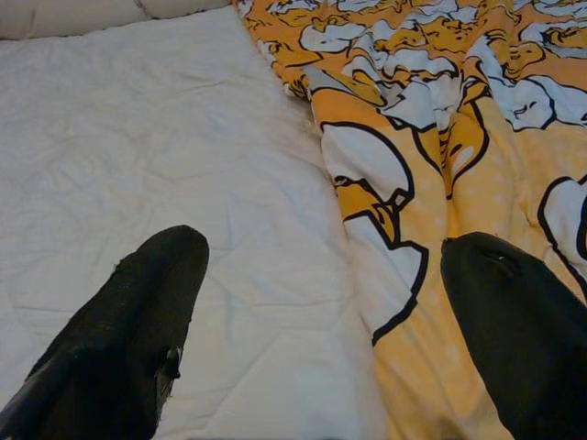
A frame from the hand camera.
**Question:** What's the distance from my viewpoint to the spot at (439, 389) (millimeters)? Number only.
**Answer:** 226

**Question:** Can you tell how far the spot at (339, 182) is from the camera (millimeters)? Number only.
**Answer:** 376

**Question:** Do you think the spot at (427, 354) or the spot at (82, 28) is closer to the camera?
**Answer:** spot at (427, 354)

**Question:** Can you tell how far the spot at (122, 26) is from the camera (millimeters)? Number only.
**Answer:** 1007

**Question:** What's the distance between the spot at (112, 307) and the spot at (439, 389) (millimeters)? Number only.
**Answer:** 219

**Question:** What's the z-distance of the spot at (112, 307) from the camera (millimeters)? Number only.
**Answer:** 63

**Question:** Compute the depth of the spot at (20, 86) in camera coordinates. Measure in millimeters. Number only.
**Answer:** 739

